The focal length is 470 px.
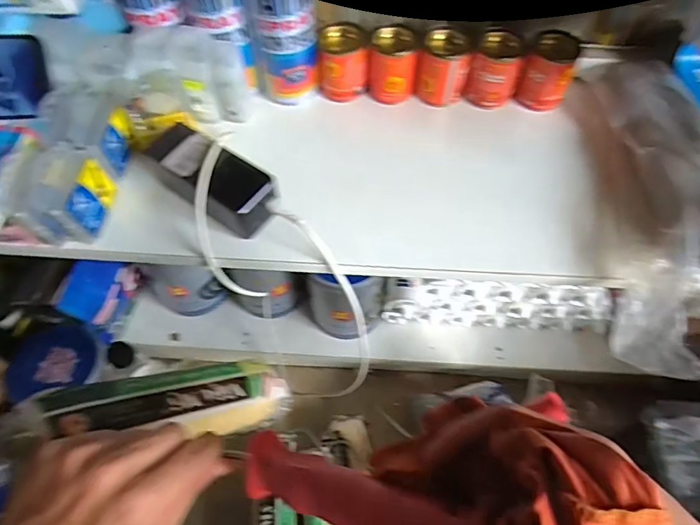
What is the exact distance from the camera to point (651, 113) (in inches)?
19.55

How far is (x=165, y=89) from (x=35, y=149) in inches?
5.30

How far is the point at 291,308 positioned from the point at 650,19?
594 mm

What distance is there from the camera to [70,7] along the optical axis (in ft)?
1.50

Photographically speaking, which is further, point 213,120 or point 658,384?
point 658,384

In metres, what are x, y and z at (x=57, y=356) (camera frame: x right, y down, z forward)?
(-0.378, 0.122, 0.609)

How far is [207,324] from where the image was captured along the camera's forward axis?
743 millimetres

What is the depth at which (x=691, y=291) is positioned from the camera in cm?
43.5

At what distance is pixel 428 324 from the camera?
0.75 meters

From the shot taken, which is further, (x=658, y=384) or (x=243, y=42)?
(x=658, y=384)

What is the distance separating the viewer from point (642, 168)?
0.48 m

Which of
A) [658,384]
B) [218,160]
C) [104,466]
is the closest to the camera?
[104,466]

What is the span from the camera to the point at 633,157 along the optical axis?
0.49 metres

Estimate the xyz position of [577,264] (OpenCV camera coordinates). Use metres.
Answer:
(0.225, 0.002, 0.468)

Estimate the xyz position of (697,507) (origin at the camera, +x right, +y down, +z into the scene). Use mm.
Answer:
(364, 258, 495)

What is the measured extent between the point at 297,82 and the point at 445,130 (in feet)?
0.61

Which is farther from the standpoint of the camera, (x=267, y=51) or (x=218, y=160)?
(x=267, y=51)

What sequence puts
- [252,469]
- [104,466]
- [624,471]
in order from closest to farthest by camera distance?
[624,471]
[104,466]
[252,469]

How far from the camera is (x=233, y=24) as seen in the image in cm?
48.0

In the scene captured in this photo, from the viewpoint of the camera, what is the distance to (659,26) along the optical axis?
522 millimetres

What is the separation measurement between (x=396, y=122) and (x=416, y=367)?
0.37 metres

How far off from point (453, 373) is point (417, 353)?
63 mm

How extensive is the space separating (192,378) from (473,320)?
0.45 metres
